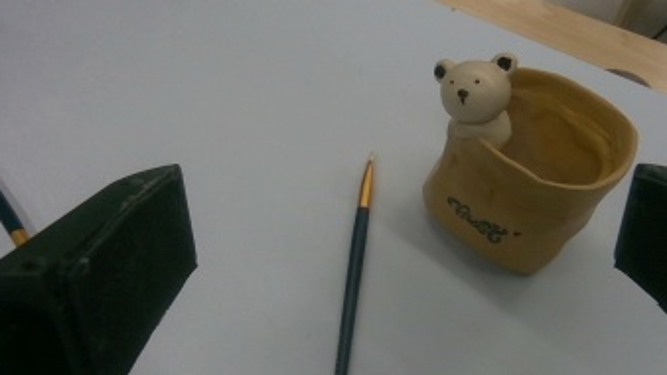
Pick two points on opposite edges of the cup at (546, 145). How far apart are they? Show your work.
True size ~ 9.3 cm
Endpoints: (466, 242), (591, 92)
Apparent size = sqrt((591 - 466)**2 + (242 - 92)**2) = 195 px
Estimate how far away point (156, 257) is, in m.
0.076
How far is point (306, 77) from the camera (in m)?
0.324
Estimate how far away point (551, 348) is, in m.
0.203
